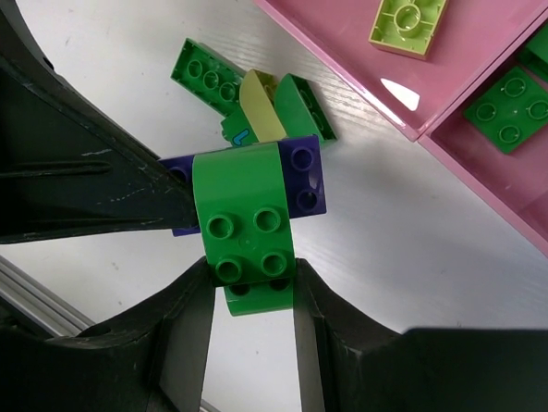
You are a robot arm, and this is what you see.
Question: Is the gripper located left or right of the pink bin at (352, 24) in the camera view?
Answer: left

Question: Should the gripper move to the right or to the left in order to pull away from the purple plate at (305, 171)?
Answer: left

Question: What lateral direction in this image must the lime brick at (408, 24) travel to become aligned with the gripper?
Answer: left

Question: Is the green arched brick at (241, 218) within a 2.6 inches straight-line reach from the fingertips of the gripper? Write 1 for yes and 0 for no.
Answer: 1

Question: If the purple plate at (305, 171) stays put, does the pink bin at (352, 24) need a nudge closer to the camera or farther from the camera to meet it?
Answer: closer

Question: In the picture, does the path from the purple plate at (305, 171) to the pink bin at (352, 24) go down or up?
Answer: up

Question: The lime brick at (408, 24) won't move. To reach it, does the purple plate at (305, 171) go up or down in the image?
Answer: up

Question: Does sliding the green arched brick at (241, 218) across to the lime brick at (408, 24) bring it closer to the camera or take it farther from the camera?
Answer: farther

